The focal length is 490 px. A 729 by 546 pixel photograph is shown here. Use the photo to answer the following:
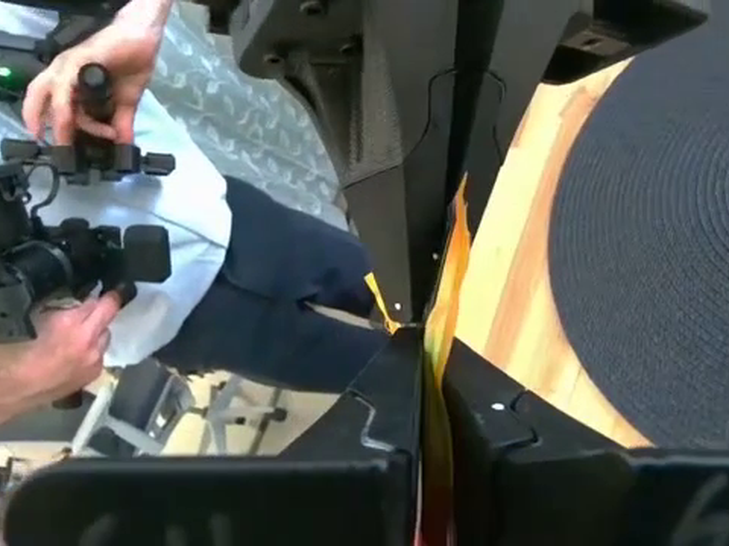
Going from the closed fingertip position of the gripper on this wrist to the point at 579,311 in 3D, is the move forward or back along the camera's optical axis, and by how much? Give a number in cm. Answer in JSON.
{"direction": "forward", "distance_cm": 23.7}

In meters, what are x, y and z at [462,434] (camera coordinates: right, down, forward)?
(0.015, 0.025, 0.076)

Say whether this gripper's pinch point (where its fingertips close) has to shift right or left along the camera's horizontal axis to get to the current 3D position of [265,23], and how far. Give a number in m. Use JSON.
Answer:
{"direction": "left", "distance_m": 0.035}

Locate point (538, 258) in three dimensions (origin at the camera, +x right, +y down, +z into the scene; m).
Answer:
(0.140, -0.012, 0.391)

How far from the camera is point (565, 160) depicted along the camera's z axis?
1.338 feet

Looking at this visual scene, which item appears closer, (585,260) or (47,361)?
(585,260)

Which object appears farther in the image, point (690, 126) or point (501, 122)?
point (690, 126)

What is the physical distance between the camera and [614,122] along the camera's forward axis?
1.261 ft

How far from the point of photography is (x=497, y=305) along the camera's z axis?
40.5cm

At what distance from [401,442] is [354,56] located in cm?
9.0

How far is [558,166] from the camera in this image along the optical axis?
0.413 meters

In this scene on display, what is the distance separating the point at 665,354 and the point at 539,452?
284mm

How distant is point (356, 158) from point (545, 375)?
285 mm

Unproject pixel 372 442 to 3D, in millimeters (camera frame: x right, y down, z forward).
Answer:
(1, 21, 60)

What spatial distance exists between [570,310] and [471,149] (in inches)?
11.08

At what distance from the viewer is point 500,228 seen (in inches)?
17.18

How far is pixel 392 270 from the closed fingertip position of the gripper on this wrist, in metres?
0.021

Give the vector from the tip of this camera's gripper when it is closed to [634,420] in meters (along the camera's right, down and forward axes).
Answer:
(0.147, 0.071, 0.180)

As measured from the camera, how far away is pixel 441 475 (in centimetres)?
8.5

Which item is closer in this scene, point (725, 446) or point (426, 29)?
point (426, 29)

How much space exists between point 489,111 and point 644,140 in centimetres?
31.9

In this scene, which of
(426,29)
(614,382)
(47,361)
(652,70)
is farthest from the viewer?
(47,361)

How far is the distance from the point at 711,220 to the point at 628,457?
0.330 metres

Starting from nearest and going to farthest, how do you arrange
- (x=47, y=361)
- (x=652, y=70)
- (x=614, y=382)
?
(x=614, y=382), (x=652, y=70), (x=47, y=361)

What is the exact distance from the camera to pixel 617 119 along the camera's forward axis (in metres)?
0.384

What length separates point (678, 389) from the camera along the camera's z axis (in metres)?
0.276

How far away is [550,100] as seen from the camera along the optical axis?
45.0 cm
